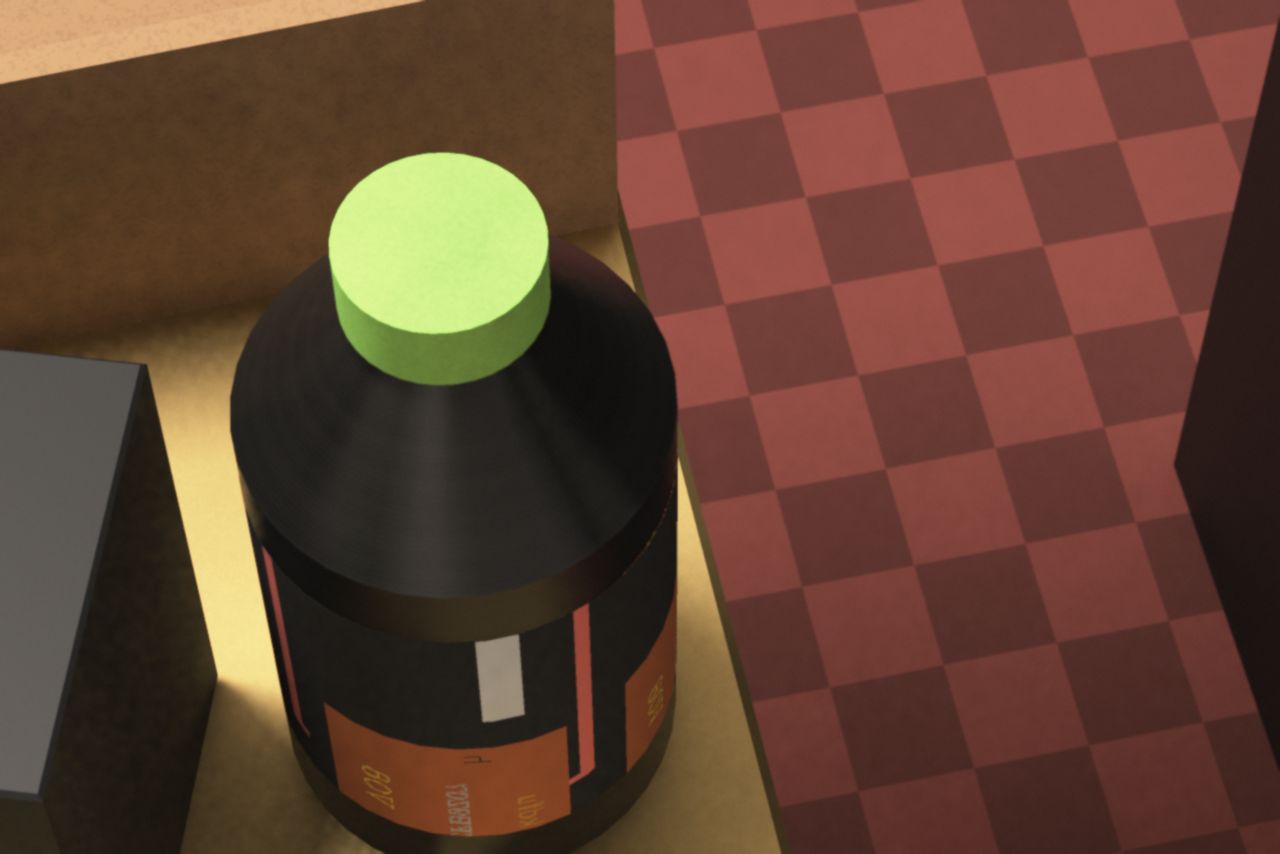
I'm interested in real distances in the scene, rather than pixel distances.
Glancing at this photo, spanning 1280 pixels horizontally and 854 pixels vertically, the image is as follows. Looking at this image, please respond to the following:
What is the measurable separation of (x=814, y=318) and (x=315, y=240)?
1.083 meters

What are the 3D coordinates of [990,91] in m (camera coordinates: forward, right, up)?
(1.780, 0.175, 0.167)

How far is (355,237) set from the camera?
0.489 metres

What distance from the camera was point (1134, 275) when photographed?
1722 mm

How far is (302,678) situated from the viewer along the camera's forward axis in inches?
21.75

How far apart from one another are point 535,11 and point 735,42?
1209mm

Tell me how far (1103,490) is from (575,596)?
1.163 meters

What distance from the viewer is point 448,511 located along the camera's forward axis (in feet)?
1.646

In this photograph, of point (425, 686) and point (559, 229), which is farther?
point (559, 229)

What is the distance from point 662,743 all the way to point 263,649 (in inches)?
2.81

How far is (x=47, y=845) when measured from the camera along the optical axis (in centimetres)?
49.7

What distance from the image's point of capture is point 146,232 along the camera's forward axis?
62.2 centimetres

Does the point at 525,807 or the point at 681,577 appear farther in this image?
the point at 681,577

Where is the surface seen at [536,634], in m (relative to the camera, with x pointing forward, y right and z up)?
(0.521, -0.015, -0.030)

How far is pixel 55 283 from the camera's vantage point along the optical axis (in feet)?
2.060

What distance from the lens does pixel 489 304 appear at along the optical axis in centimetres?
48.3

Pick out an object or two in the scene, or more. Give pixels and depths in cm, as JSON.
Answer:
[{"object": "bottle", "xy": [464, 519], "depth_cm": 50.2}]

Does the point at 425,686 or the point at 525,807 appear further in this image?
the point at 525,807
